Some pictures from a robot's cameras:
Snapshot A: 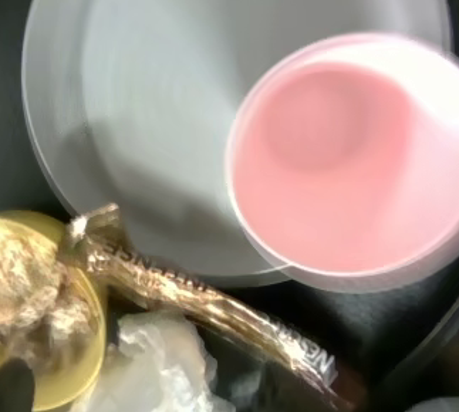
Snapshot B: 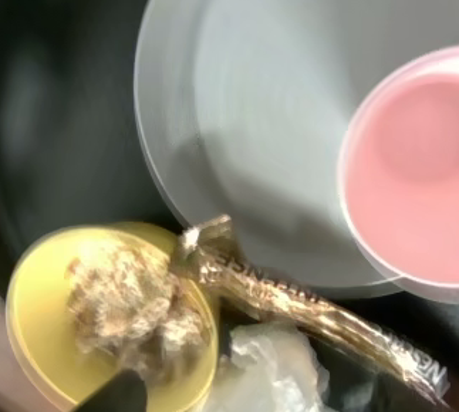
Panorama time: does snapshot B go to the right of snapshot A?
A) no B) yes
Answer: A
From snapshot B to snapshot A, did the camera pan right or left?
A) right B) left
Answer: A
